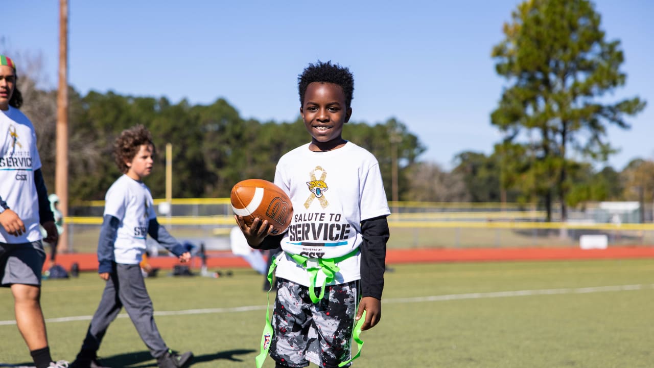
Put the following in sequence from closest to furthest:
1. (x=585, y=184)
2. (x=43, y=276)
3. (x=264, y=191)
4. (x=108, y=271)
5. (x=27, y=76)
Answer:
(x=264, y=191), (x=108, y=271), (x=43, y=276), (x=27, y=76), (x=585, y=184)

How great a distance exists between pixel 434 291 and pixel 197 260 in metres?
9.01

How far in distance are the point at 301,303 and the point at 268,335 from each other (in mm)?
254

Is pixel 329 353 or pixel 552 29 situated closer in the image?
pixel 329 353

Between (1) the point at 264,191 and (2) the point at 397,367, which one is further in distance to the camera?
(2) the point at 397,367

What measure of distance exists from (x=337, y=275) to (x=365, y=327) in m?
0.30

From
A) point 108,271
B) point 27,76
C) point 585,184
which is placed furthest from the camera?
point 585,184

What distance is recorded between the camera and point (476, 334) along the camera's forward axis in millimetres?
7527

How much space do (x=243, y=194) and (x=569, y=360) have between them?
13.4 feet

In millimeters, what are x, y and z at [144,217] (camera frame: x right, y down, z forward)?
(-1543, 283, 5625)

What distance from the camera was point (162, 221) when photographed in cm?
3070

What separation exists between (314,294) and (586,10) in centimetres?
4167

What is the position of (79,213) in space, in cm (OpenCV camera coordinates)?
(-1330, 158, 3578)

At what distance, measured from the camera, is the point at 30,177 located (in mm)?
4570

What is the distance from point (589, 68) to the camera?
1591 inches

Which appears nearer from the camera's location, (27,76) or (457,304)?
(457,304)

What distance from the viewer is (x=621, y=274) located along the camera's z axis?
700 inches

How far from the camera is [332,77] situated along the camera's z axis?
3.49m

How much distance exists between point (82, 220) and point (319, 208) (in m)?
23.9

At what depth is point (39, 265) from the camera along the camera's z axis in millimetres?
4543

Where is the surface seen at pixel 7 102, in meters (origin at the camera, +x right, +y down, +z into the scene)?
(-2.17, -0.55, 4.52)

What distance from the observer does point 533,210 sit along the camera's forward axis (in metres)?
58.3

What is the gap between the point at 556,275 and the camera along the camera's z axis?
1736 cm
